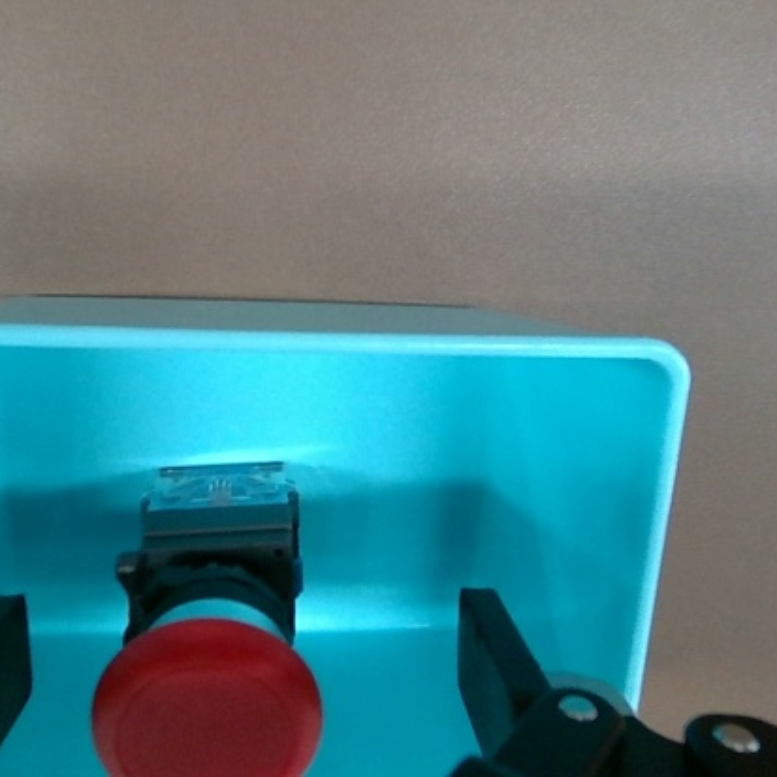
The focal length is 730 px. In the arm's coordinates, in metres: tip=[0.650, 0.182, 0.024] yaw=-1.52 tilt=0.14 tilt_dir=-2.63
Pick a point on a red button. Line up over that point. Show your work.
Red button: at (209, 697)
Spot straight below the gripper: (247, 609)
Offset right in the picture ≈ -0.006 m
Offset up in the picture ≈ 0.012 m (as if seen from straight overhead; perspective puts the point's pixel below the landing spot)
Picture right, in the arm's axes = (cos(yaw), sin(yaw)) = (cos(-1.52), sin(-1.52)) = (0.051, -0.999)
Picture up, in the arm's axes = (-sin(yaw), cos(yaw)) = (0.999, 0.051)
Move = offset right × picture right + offset up × picture up = -0.006 × (0.051, -0.999) + 0.012 × (0.999, 0.051) = (0.012, 0.007) m
New position = tip + move = (0.650, 0.182) + (0.012, 0.007) = (0.662, 0.189) m
Length of the move = √(0.012² + 0.007²) = 0.014 m
Lined up to begin with (within 0.02 m)? 0.014 < 0.02, so yes
